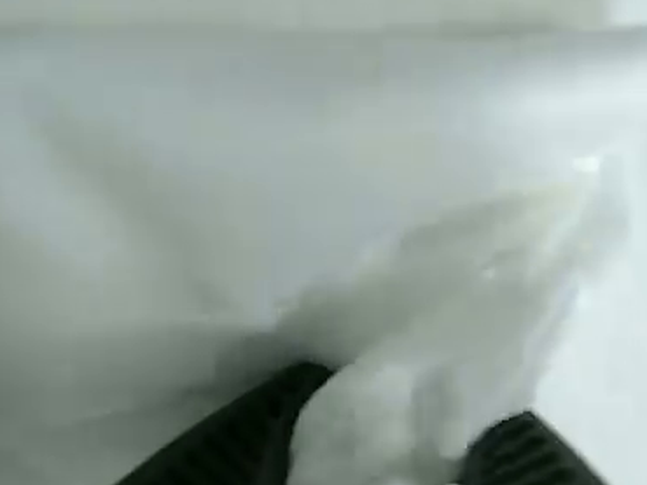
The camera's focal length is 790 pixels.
Q1. What is the Euclidean distance between the surface at (112, 368) and the surface at (602, 90)? (in cm) Reply in plain English.
A1. Estimated: 8.6 centimeters.

Q2. Could you tell me how far apart the surface at (161, 156) and the surface at (161, 175) really are? (in cm) Reply in plain English.
A2. Approximately 0.3 centimeters.

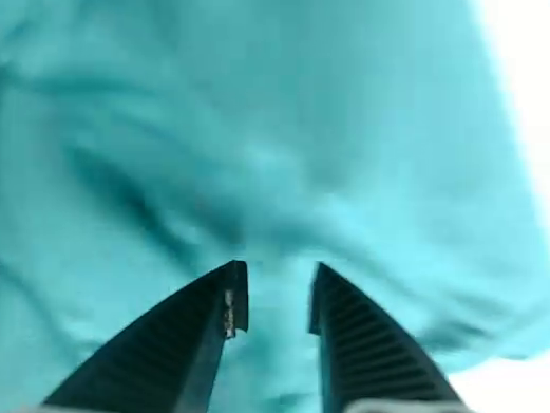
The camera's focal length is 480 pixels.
Q3. What is the Euclidean distance between the surface at (246, 44) and the surface at (188, 295)? (in cm) Reply in plain English.
A3. Estimated: 7.1 centimeters.

Q4. Could you tell me how far apart the surface at (125, 339) and the surface at (490, 20) really are? (in cm) Reply in plain English.
A4. Approximately 13.3 centimeters.

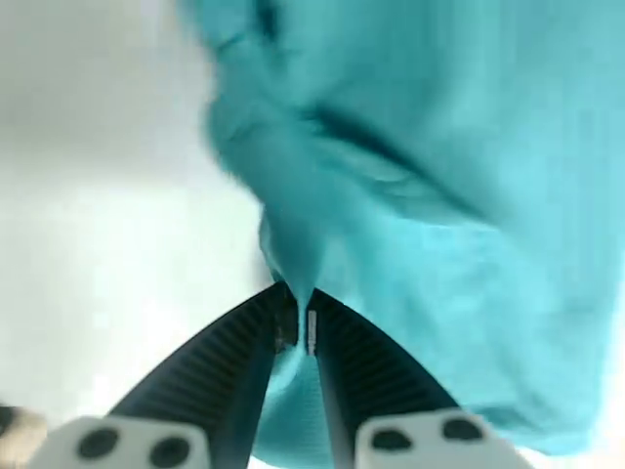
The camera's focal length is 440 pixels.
Q5. What is the Euclidean distance between the surface at (41, 233) and the surface at (32, 172)? (in cm) Reply in plain English.
A5. Estimated: 2.2 centimeters.

Q6. Could you tell me how far apart the surface at (174, 174) and the surface at (229, 156) really are? (in cm) Reply in plain English.
A6. Approximately 2.1 centimeters.

